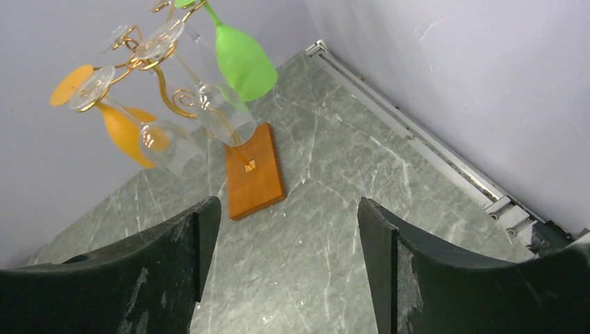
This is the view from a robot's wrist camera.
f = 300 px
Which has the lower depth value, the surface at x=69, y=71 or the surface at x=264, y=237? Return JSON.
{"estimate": "surface at x=264, y=237"}
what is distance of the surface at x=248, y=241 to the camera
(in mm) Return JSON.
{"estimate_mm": 576}
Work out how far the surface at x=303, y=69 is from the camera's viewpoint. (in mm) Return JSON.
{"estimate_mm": 793}
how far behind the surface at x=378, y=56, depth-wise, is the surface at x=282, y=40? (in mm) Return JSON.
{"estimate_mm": 231}
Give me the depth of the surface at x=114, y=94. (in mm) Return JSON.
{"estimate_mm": 720}
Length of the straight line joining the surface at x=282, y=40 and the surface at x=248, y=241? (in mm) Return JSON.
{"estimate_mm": 536}
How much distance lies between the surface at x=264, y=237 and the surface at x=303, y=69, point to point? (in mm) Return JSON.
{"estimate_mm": 454}
